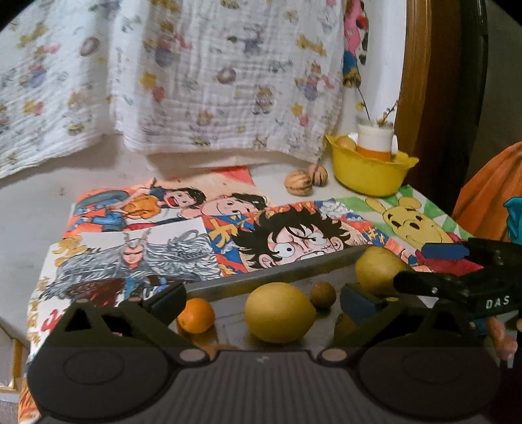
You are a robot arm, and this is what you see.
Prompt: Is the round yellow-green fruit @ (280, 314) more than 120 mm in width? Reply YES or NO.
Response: NO

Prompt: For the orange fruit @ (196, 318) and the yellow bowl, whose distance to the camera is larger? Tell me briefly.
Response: My answer is the yellow bowl.

